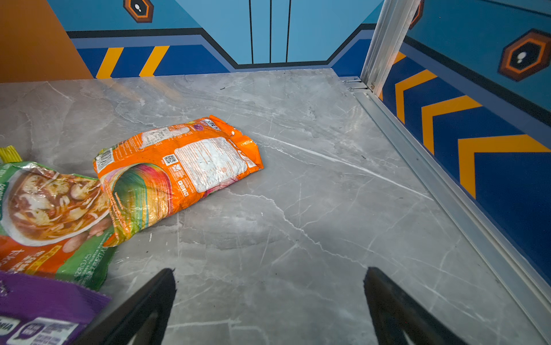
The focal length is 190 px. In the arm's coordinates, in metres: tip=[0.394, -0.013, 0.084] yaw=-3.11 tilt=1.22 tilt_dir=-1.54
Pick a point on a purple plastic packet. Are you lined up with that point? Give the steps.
Purple plastic packet: at (48, 309)
Spot straight below the gripper: (266, 308)
Error right in the image ~ -0.142 m
Error up in the image ~ -0.004 m
Image right, in the arm's axes = (cos(yaw), sin(yaw)) = (cos(-3.11), sin(-3.11)) = (-1.000, -0.032)
Image up, in the arm's axes = (-sin(yaw), cos(yaw)) = (0.032, -1.000)
Move = error right * image right + error up * image up = -0.142 * (-1.000, -0.032) + (-0.004) * (0.032, -1.000) = (0.142, 0.009) m
New position = tip + move = (0.394, -0.013) + (0.142, 0.009) = (0.536, -0.004) m
Length of the move = sqrt(0.142**2 + 0.009**2) = 0.142 m
Lined up (within 0.02 m)? 0.142 >= 0.02, so no
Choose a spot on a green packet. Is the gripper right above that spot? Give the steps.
Green packet: at (56, 225)
Spot straight below the gripper: (266, 308)
Error right in the image ~ -0.198 m
Error up in the image ~ 0.060 m
Image right, in the arm's axes = (cos(yaw), sin(yaw)) = (cos(-3.11), sin(-3.11)) = (-1.000, -0.032)
Image up, in the arm's axes = (-sin(yaw), cos(yaw)) = (0.032, -1.000)
Move = error right * image right + error up * image up = -0.198 * (-1.000, -0.032) + 0.060 * (0.032, -1.000) = (0.200, -0.054) m
New position = tip + move = (0.394, -0.013) + (0.200, -0.054) = (0.594, -0.067) m
Length of the move = sqrt(0.200**2 + (-0.054)**2) = 0.207 m
Lined up (within 0.02 m)? 0.207 >= 0.02, so no
